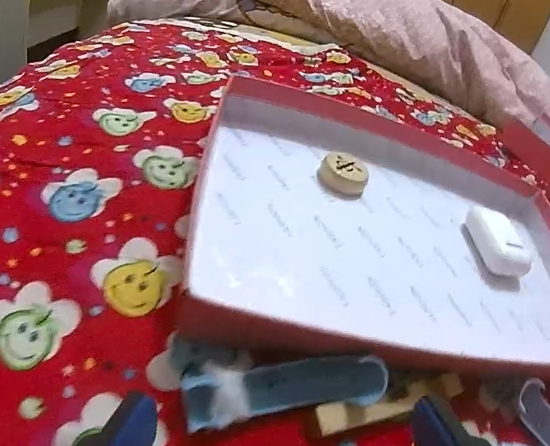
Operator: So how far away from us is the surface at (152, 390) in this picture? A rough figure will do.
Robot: Around 0.13 m.
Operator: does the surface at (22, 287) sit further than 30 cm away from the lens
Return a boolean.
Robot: False
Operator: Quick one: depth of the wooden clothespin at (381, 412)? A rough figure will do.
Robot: The depth is 0.14 m.
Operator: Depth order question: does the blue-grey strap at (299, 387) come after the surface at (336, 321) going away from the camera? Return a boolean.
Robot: False
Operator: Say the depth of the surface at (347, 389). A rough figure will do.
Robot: About 0.13 m from the camera.
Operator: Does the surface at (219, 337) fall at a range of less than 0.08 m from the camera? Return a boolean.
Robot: False
